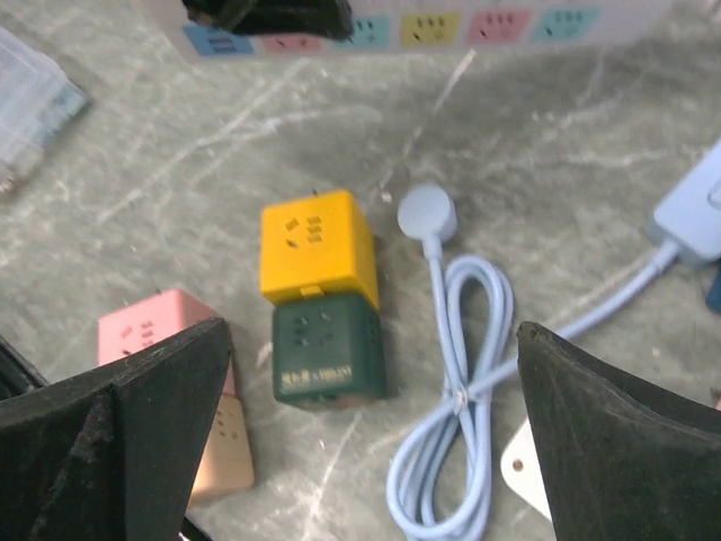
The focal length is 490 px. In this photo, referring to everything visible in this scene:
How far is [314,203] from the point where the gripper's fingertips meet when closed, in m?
0.166

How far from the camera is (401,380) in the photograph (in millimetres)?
316

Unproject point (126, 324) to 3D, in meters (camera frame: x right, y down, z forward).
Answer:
(-0.144, 0.033, 0.310)

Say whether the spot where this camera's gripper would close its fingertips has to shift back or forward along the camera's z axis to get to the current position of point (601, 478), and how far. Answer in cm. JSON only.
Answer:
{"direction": "back", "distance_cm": 6.3}

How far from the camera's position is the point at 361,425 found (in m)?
0.315

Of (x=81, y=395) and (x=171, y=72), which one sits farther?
(x=171, y=72)

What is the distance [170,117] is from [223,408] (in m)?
0.262

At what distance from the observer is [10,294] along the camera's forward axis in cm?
42.1

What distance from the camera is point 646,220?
0.304 metres

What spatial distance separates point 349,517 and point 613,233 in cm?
24.5

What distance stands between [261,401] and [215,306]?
0.081 meters

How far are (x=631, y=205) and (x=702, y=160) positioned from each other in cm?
4.7

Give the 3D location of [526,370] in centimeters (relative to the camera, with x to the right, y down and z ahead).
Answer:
(4.7, 2.8, 13.4)

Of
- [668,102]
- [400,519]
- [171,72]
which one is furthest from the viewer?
[171,72]

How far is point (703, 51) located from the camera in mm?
325

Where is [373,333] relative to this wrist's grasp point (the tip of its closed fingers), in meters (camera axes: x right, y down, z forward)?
(0.005, 0.019, 0.142)

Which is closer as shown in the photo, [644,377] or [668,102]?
[644,377]

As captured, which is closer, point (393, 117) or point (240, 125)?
point (393, 117)

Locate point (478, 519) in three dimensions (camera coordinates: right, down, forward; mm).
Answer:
(65, 136, 264)

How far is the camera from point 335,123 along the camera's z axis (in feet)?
1.268

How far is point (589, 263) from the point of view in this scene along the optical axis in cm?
30.5

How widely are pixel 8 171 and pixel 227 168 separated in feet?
0.666

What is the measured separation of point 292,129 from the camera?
0.395 metres

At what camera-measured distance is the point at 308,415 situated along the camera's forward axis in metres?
0.326

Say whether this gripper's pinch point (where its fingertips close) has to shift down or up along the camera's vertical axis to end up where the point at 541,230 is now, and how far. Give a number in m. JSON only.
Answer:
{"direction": "up", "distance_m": 0.045}

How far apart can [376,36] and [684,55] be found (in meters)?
0.222

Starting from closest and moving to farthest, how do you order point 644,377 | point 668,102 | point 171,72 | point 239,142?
point 644,377, point 668,102, point 239,142, point 171,72
